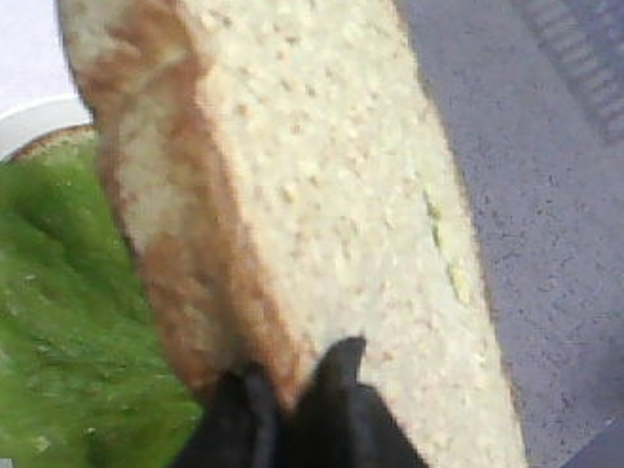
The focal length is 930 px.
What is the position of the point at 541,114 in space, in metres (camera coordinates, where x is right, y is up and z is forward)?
(0.140, 0.073, 0.568)

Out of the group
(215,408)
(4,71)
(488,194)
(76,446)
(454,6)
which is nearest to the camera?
(215,408)

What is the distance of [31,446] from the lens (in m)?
0.24

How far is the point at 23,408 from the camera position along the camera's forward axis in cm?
24.8

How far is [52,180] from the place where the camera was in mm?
274

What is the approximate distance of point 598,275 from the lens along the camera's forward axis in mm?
512

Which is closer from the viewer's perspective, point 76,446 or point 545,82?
point 76,446

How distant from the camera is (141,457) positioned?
249 millimetres

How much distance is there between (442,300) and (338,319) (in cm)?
4.0

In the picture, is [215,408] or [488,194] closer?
[215,408]

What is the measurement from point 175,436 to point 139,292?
4.3cm

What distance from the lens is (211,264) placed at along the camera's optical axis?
0.382 feet

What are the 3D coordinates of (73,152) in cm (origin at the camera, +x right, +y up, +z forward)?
(-7.3, 2.5, 28.4)

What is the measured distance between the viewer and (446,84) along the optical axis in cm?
51.7

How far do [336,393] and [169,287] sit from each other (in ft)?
0.09

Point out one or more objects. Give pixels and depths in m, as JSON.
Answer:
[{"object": "bread", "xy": [306, 163], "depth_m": 0.131}]

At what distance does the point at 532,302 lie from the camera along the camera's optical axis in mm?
462

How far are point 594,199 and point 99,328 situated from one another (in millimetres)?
377
